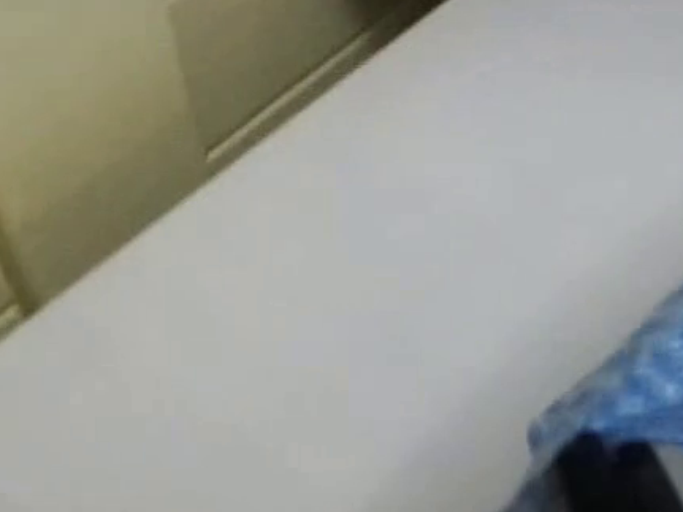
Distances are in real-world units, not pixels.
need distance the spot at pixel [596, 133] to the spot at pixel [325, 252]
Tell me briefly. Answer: About 11.4 cm apart.
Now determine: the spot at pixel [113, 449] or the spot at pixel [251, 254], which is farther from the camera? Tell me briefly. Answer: It would be the spot at pixel [251, 254].
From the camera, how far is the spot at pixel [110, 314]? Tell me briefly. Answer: Roughly 39.8 cm.
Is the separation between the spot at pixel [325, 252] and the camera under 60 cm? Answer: Yes.
